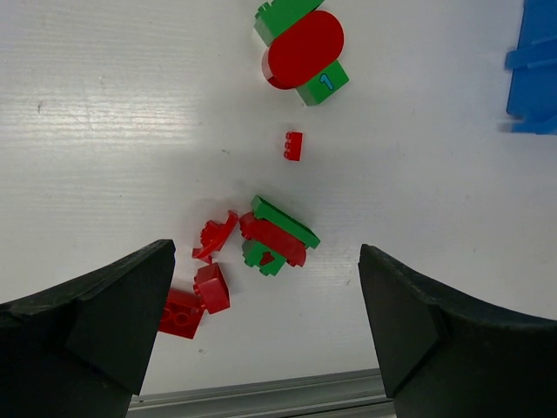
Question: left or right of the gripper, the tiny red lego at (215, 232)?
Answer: left

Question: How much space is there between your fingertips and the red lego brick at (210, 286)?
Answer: approx. 15.3 centimetres

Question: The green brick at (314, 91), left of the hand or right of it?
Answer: right

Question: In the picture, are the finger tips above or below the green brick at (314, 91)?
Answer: below

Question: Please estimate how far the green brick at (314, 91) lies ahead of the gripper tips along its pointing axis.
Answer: approx. 15.7 centimetres

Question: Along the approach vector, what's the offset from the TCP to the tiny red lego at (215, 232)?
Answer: approx. 8.5 centimetres

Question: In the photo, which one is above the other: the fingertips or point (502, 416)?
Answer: the fingertips

